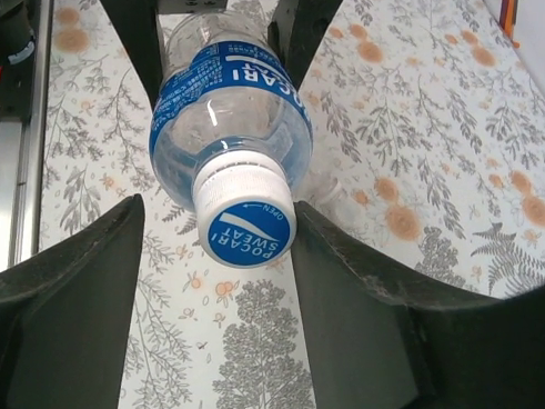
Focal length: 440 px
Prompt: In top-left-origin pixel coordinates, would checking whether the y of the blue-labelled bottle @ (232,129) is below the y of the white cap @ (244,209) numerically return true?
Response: yes

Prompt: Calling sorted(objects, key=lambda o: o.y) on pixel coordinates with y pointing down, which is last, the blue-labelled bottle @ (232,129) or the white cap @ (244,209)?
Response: the white cap

